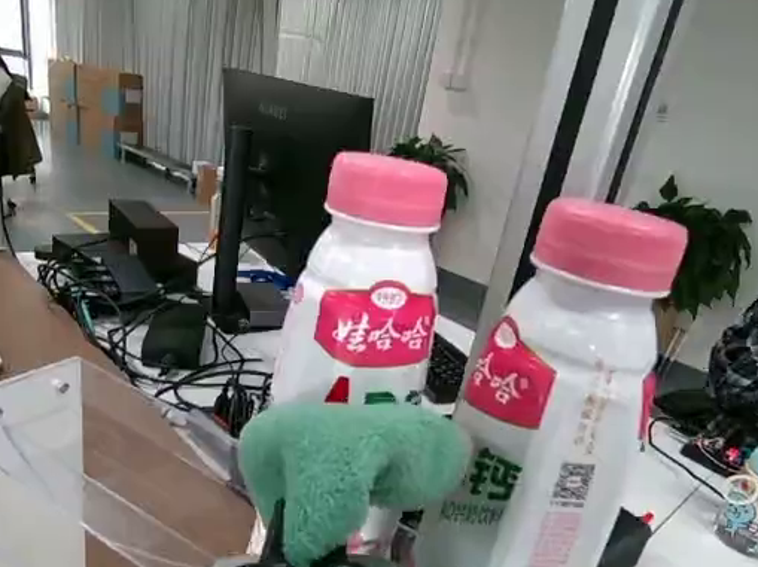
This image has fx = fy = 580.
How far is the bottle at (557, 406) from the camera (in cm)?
16.8
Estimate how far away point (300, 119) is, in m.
0.884
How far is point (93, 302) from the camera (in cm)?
94.0
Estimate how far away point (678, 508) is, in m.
0.732
